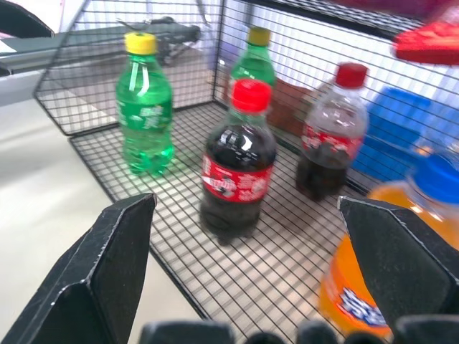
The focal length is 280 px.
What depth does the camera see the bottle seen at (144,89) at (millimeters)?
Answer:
The bottle seen at (144,89) sits about 304 mm away.
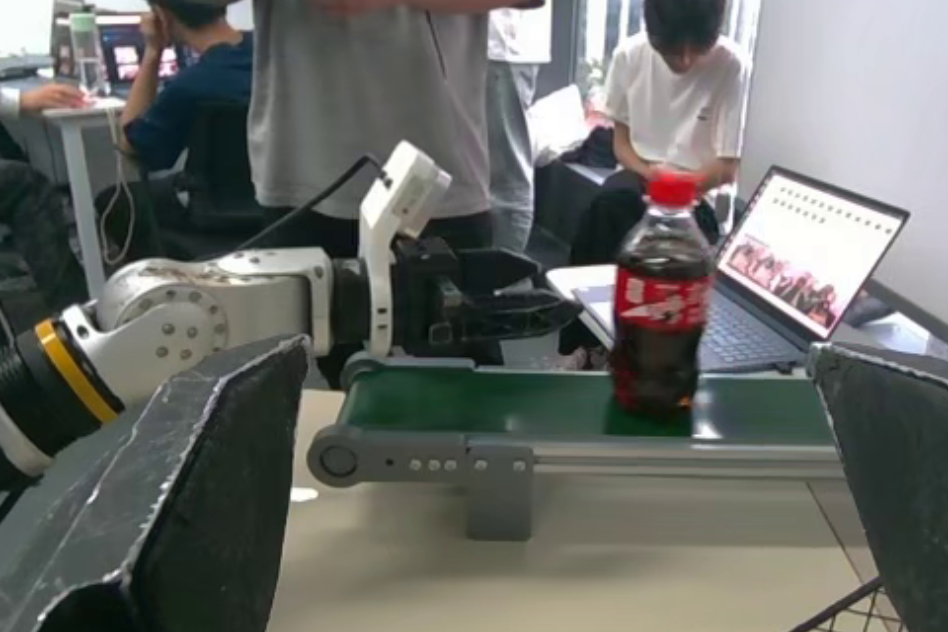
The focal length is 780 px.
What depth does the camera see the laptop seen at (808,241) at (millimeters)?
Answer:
The laptop seen at (808,241) sits about 1093 mm away.
